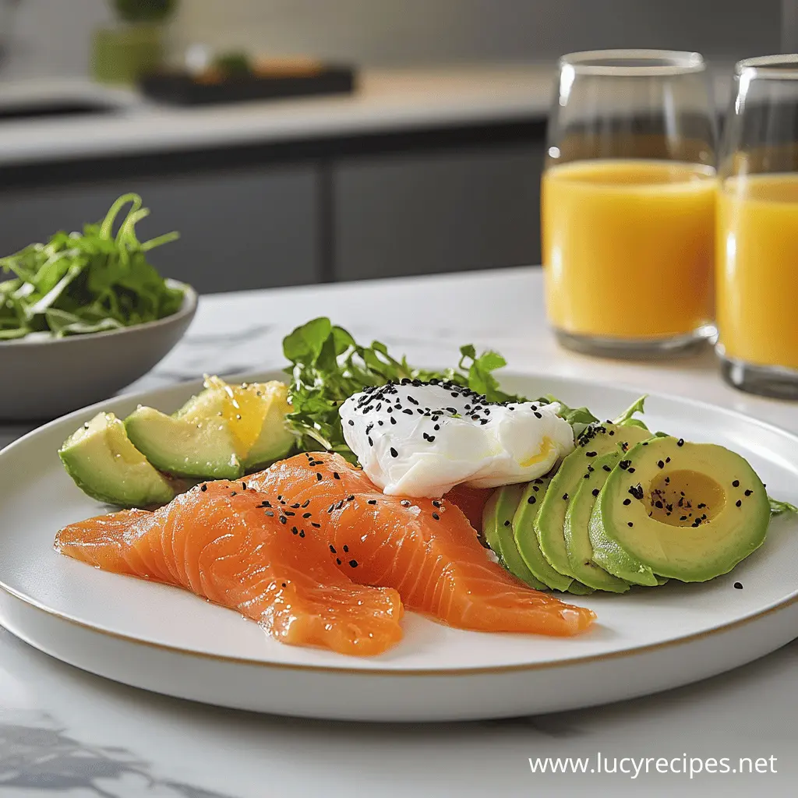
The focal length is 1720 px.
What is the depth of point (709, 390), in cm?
74.7
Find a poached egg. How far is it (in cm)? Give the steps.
Location: (450, 437)
Endpoints: (344, 431), (572, 443)
Apparent size = √((572 - 344)² + (443 - 431)²) = 228 px
Physical size ≈ 7.6 cm
Depth = focal length × physical size / apparent size = 1720 × 7.6 / 228 = 57.3 cm
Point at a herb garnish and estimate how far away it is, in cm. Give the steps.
Location: (366, 368)
Endpoints: (292, 379), (594, 416)
Apparent size = √((594 - 292)² + (416 - 379)²) = 304 px
Physical size ≈ 11.7 cm
Depth = focal length × physical size / apparent size = 1720 × 11.7 / 304 = 66.2 cm
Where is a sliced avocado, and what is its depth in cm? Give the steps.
Location: (677, 511)
Endpoints: (590, 529), (767, 496)
Apparent size = √((767 - 590)² + (529 - 496)²) = 180 px
Physical size ≈ 5.7 cm
Depth = focal length × physical size / apparent size = 1720 × 5.7 / 180 = 54.5 cm
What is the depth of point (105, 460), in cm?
60.1
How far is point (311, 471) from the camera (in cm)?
57.7
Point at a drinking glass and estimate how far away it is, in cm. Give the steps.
Location: (630, 203)
Endpoints: (627, 356), (632, 52)
Apparent size = √((632 - 627)² + (356 - 52)²) = 304 px
Physical size ≈ 13.7 cm
Depth = focal length × physical size / apparent size = 1720 × 13.7 / 304 = 77.5 cm
